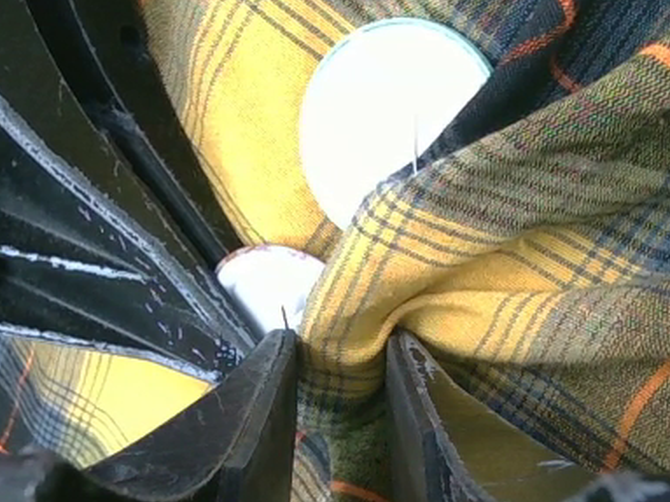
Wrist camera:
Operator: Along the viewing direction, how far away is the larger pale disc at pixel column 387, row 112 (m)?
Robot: about 0.136 metres
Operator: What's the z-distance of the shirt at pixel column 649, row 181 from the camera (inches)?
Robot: about 5.4 inches
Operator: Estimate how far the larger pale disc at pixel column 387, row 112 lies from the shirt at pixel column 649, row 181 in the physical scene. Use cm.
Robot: about 5.4 centimetres
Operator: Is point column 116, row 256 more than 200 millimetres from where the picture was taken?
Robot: no
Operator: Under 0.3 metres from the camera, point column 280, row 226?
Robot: yes
